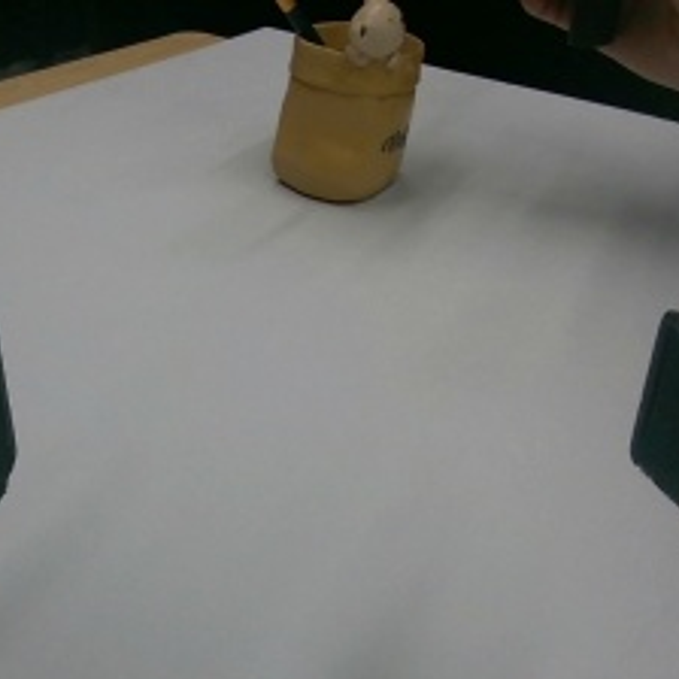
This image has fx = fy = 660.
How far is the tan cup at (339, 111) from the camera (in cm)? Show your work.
Physical span ~ 6.8 cm
Opposite edges: (285, 101), (407, 125)
Span in the image = sqrt((407 - 285)**2 + (125 - 101)**2) = 124 px
Distance = focal length * physical span / span in the image = 660 * 6.8 / 124 = 36.2 cm
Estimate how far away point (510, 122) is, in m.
0.504
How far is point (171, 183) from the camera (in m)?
0.378
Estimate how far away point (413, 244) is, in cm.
34.2
